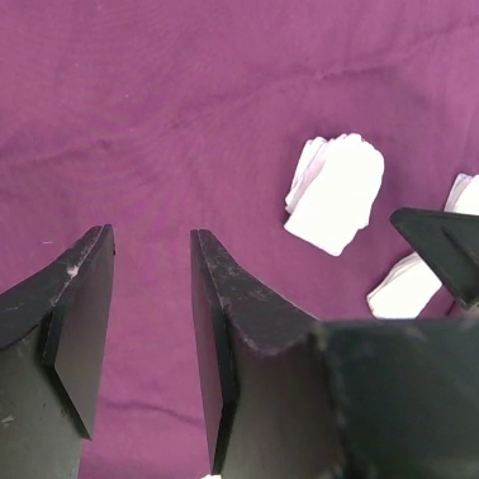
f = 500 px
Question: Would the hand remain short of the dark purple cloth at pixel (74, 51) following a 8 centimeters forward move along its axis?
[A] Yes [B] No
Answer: [A]

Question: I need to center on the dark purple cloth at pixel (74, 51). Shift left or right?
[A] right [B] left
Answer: [B]

